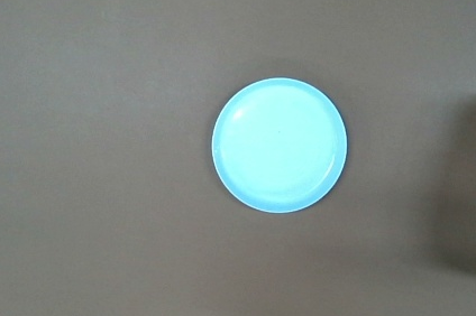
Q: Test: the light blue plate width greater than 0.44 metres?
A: no
